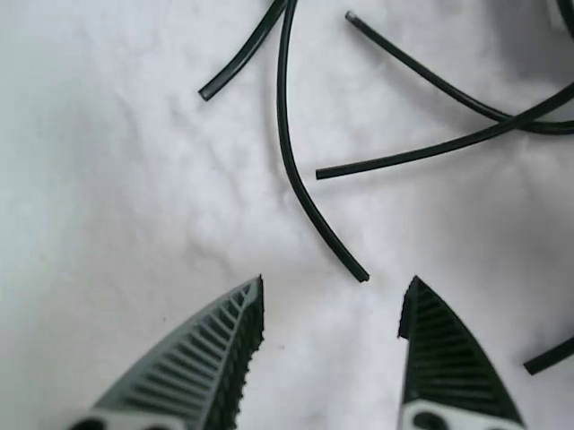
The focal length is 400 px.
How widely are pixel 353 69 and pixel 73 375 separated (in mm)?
170

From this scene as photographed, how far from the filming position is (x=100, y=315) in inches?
6.72

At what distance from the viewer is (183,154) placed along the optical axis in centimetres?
16.6

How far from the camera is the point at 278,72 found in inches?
6.12

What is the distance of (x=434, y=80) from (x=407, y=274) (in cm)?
7.0

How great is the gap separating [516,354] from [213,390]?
0.368ft

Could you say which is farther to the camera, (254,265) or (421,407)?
(254,265)

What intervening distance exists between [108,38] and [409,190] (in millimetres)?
140

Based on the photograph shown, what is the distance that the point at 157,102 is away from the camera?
16.8 centimetres

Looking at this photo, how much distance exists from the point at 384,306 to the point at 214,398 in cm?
8.5

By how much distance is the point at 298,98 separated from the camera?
6.19 inches

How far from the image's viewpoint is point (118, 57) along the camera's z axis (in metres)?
0.17

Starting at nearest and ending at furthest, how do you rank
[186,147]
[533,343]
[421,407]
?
1. [421,407]
2. [533,343]
3. [186,147]

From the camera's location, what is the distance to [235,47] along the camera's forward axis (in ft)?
0.53

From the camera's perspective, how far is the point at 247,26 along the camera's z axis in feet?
0.53

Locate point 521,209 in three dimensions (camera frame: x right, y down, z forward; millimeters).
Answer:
(82, -2, 142)

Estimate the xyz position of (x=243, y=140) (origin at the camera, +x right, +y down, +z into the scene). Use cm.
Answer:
(-1.8, -3.0, 16.1)

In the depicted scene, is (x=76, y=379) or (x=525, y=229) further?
(x=76, y=379)

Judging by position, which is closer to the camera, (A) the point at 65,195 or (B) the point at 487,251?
(B) the point at 487,251

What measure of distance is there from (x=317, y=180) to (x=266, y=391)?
0.08m

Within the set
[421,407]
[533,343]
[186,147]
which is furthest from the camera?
[186,147]

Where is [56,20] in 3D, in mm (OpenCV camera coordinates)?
(-102, -86, 178)

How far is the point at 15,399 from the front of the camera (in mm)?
177
